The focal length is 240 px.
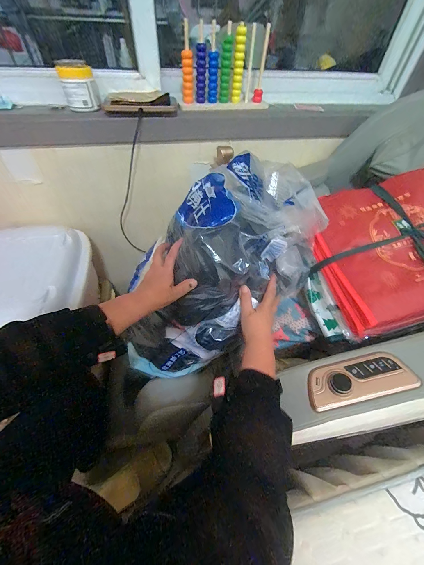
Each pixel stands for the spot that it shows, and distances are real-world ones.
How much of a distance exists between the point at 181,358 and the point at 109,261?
563 mm

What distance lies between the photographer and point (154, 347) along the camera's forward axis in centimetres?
51.1

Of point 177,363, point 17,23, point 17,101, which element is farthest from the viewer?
point 17,23

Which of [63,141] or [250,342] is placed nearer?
[250,342]

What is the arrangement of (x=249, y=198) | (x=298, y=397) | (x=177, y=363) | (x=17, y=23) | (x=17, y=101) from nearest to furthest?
(x=298, y=397) → (x=249, y=198) → (x=177, y=363) → (x=17, y=101) → (x=17, y=23)

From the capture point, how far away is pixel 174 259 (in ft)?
1.488

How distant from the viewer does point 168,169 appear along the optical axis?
734 millimetres

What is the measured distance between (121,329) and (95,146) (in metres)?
0.533

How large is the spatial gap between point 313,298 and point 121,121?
2.116ft

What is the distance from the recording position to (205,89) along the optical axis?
646 millimetres

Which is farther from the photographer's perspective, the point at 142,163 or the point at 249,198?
the point at 142,163

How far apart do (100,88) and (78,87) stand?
13.7 cm

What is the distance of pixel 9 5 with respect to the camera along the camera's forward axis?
123.1 centimetres

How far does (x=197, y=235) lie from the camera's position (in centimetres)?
40.1

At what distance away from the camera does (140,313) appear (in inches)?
16.42

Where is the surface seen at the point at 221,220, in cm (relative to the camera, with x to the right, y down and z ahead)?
(1.6, -10.2, 39.0)

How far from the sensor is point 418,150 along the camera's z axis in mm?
665

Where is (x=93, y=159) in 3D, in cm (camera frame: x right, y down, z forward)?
(-33.7, -34.9, 67.0)

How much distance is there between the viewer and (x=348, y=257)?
0.470 metres

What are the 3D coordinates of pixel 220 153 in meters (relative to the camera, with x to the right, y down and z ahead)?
(0.026, -0.376, 0.688)

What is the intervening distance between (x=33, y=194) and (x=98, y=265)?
0.974 ft

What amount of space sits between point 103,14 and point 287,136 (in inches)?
69.83

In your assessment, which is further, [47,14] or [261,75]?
[47,14]
